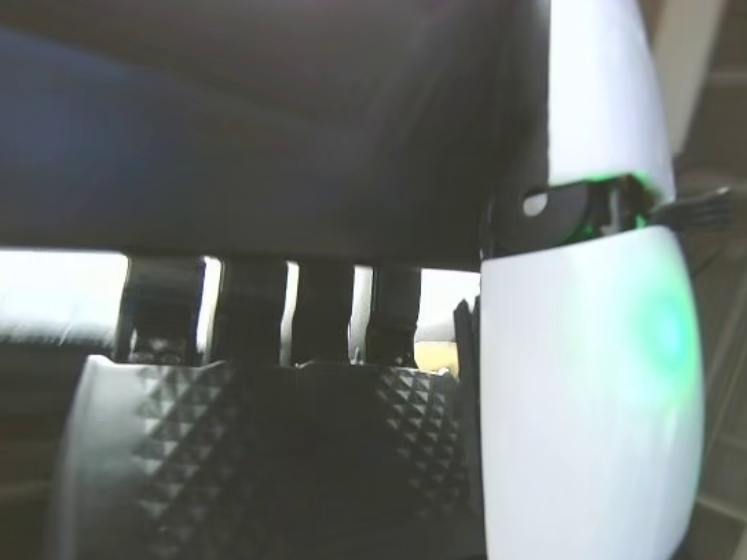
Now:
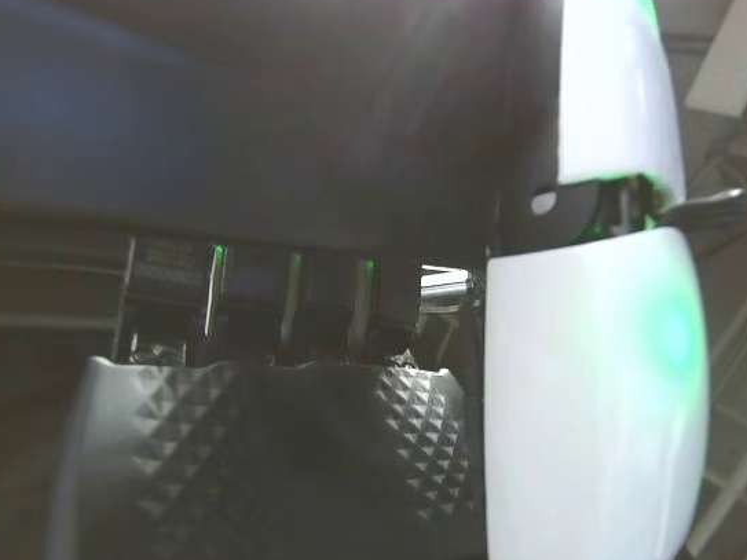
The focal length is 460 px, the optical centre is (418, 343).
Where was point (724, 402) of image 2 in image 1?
[727, 431]
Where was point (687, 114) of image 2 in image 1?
hidden
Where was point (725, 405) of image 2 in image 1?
[729, 434]
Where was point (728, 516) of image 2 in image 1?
out of view
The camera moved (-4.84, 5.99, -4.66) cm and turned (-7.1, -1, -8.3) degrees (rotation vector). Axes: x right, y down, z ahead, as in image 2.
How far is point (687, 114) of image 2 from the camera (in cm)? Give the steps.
Match in image 1: hidden, so can't triangulate
Depth ~ 157.1 cm
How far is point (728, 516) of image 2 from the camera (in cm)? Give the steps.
Match in image 1: out of view, so can't triangulate
Depth ~ 180.4 cm
